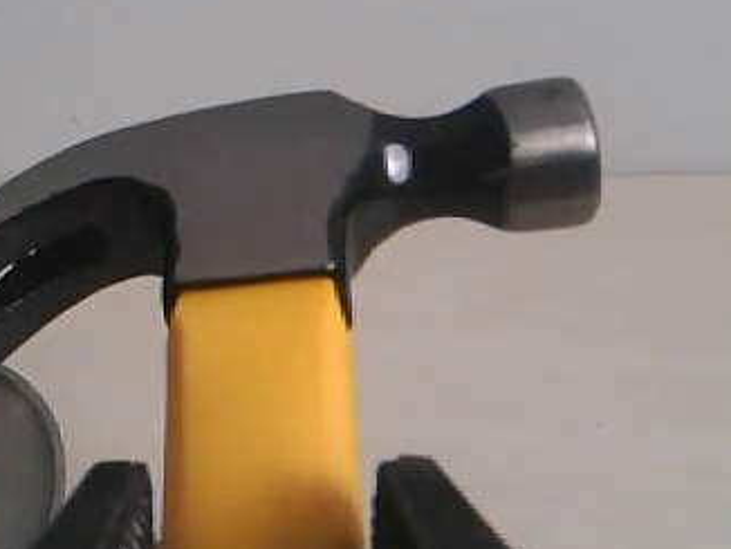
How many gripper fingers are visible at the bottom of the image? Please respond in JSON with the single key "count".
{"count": 2}
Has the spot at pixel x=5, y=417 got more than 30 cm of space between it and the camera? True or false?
true
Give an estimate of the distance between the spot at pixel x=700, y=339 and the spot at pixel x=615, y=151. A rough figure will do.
approximately 13 cm
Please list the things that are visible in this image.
A hammer, a grey round-edged object, two dark gripper fingers, a pale surface
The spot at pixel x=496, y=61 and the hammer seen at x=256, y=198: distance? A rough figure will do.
approximately 47 cm
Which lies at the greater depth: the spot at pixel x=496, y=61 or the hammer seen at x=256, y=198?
the spot at pixel x=496, y=61
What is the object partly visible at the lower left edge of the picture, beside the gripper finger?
A grey object with a rounded rim
